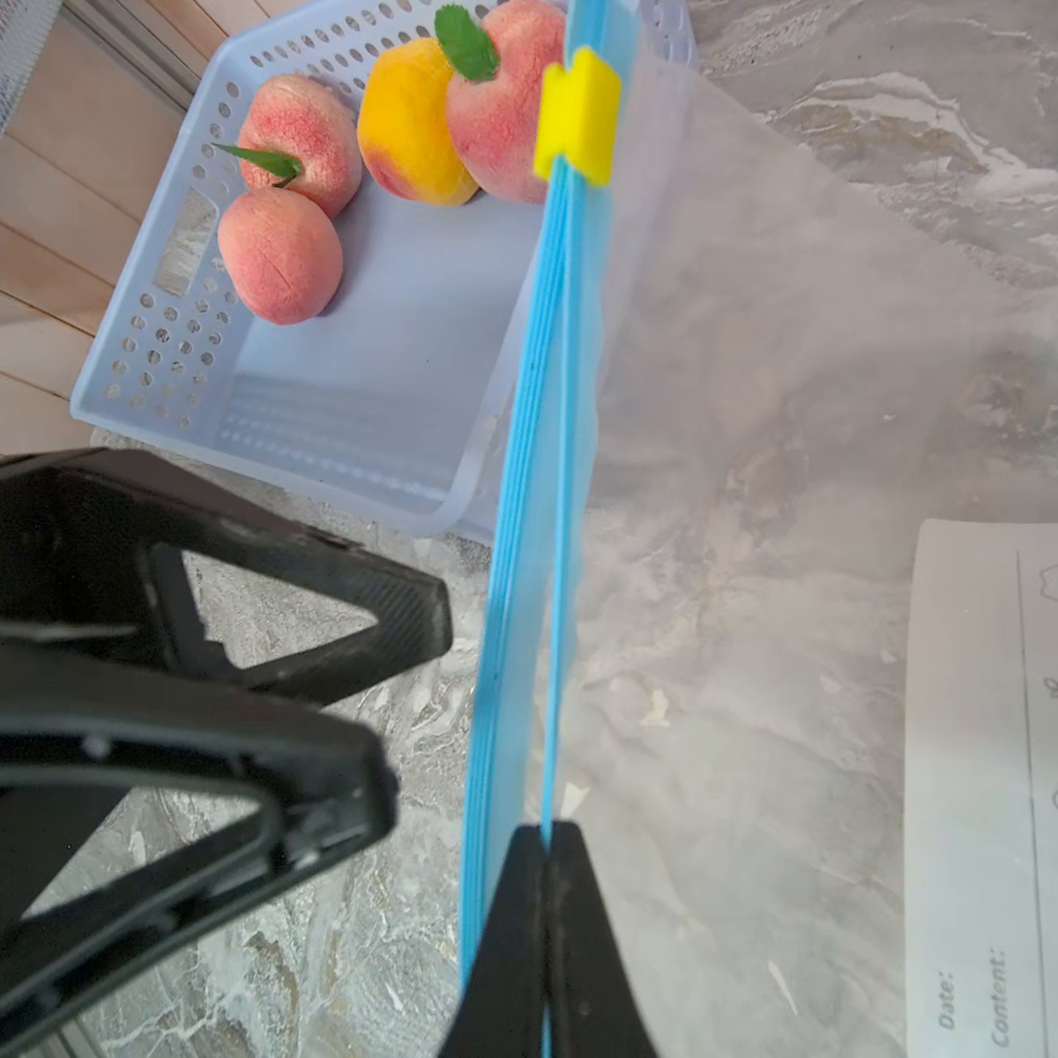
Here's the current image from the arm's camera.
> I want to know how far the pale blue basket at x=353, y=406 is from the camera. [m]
Around 0.368 m.
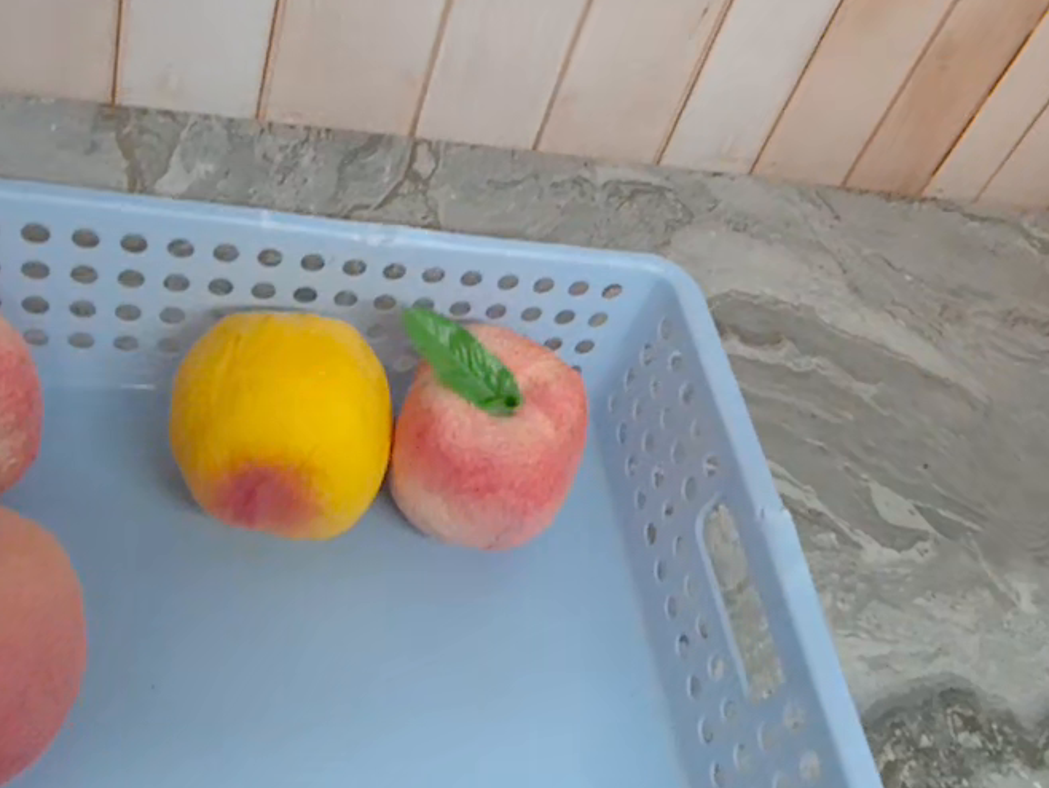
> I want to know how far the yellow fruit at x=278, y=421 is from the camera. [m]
Around 0.338 m.
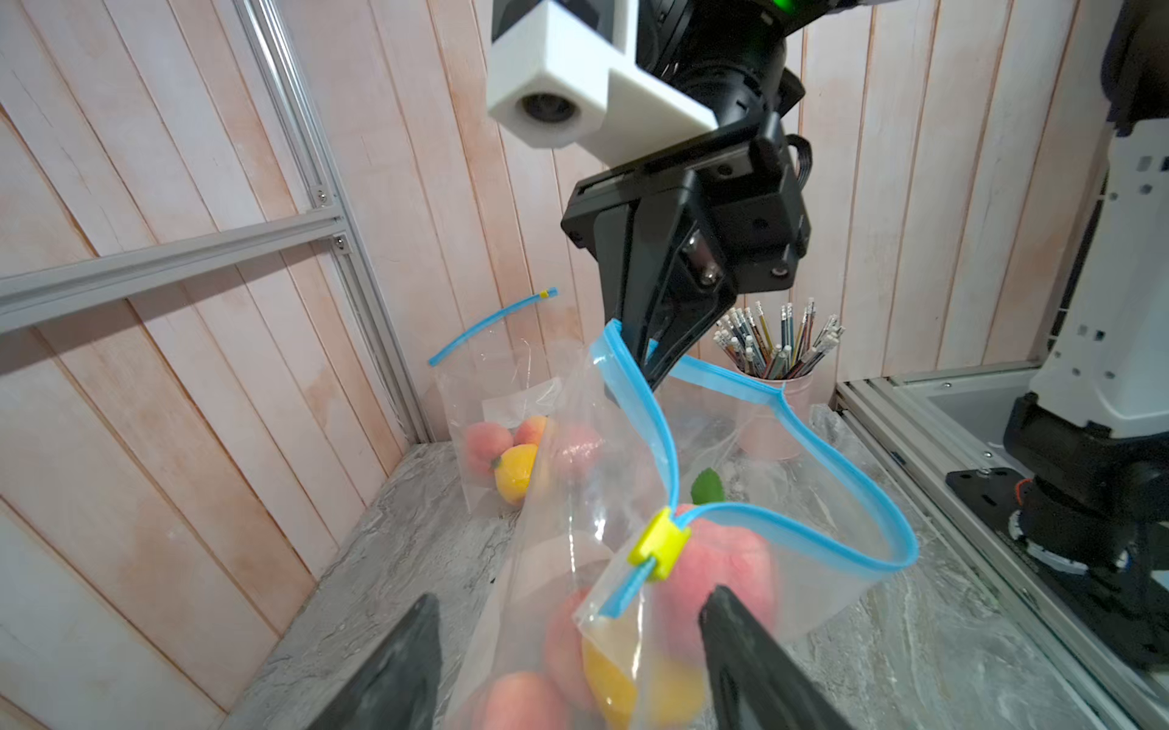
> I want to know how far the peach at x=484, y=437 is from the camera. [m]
Around 0.550 m.
